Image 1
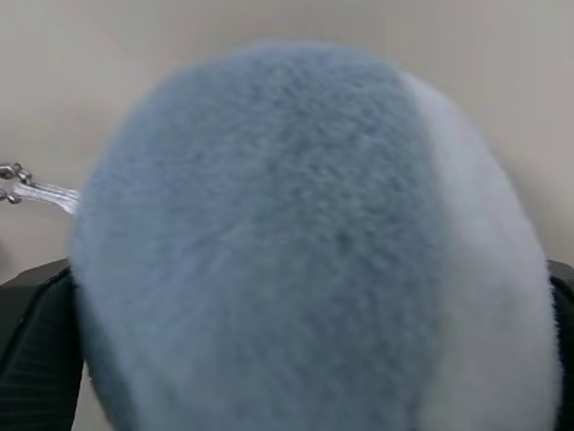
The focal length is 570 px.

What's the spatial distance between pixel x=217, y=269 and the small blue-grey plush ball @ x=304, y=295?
1.1 cm
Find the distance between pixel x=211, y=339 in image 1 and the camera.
6.5 cm
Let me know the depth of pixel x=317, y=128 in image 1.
7.3 cm
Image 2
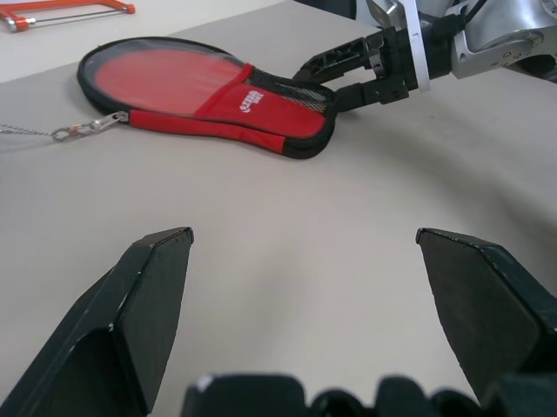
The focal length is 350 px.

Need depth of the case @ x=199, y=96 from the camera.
33.5 cm
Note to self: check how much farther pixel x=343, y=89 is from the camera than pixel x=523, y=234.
6.3 cm
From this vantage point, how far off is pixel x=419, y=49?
27.7 cm
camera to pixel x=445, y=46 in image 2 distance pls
28.0 cm
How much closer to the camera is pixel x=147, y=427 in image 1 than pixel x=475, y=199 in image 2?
23.4 cm
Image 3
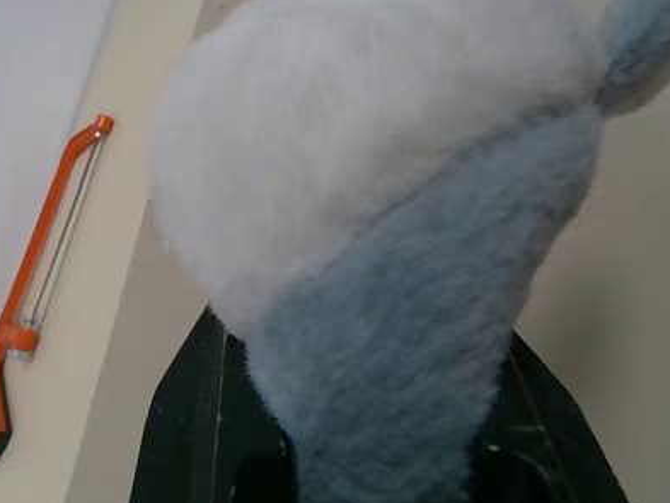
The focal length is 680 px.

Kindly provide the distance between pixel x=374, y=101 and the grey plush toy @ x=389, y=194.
0.9 cm
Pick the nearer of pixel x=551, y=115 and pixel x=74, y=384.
Pixel x=551, y=115
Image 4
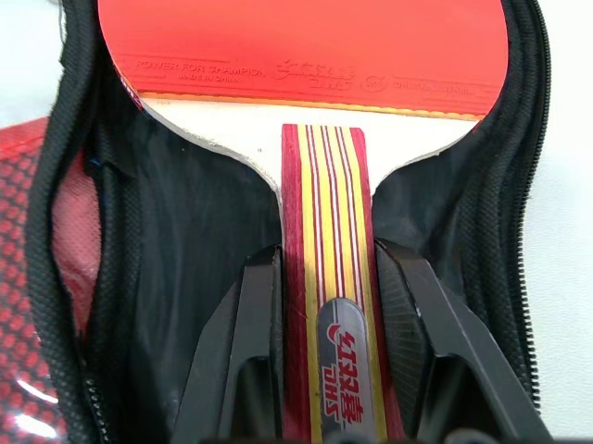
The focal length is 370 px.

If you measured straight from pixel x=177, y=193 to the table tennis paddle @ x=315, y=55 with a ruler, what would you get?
6.3 cm
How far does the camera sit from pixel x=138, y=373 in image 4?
9.6 cm
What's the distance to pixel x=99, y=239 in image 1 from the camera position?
7.9 cm
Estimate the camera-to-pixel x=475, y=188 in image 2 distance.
31.4 cm
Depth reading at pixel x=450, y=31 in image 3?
6.4 cm
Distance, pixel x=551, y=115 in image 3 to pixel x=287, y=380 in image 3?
3.5 cm
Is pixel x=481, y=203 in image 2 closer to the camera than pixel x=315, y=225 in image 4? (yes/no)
No
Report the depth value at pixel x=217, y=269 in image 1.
6.7 cm
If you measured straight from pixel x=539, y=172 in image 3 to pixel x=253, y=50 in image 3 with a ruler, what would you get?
3.1 cm
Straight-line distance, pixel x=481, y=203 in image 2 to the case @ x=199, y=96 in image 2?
28.0 cm
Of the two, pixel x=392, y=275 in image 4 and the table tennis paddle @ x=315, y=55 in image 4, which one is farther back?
The table tennis paddle @ x=315, y=55 in image 4
